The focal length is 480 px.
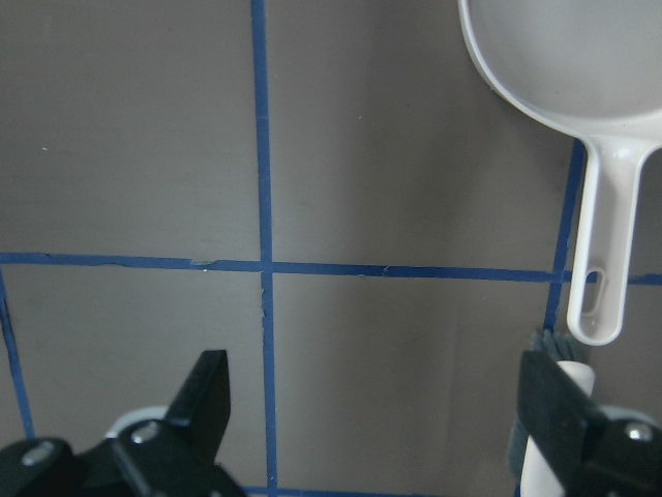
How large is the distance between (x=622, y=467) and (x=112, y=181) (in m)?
0.376

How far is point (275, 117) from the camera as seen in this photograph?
353 millimetres

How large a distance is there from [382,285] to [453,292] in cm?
5.8

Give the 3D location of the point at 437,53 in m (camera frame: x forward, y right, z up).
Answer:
(0.339, 0.072, 0.138)

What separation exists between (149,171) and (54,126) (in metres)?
0.079

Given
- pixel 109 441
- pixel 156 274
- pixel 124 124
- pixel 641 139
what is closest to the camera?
pixel 109 441

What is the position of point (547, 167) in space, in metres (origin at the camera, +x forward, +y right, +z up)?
(0.361, 0.160, 0.060)

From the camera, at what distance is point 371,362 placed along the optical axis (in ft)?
1.331

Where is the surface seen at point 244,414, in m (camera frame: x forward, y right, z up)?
(0.424, -0.080, -0.148)

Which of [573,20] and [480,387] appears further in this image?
[480,387]

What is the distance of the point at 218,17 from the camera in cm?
33.4

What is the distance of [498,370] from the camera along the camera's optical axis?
1.317 ft

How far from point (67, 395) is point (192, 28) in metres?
0.332

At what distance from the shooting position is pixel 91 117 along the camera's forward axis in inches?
14.19

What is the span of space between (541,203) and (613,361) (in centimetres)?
15.1

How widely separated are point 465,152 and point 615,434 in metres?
0.290

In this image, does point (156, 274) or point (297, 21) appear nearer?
point (297, 21)

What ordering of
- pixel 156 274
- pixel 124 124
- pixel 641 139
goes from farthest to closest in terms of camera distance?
pixel 156 274, pixel 124 124, pixel 641 139

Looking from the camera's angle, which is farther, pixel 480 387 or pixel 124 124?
pixel 480 387

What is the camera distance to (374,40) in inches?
13.16

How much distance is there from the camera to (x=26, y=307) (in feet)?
1.339

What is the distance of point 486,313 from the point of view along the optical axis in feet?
1.279

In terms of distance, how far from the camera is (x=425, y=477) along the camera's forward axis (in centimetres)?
42.9
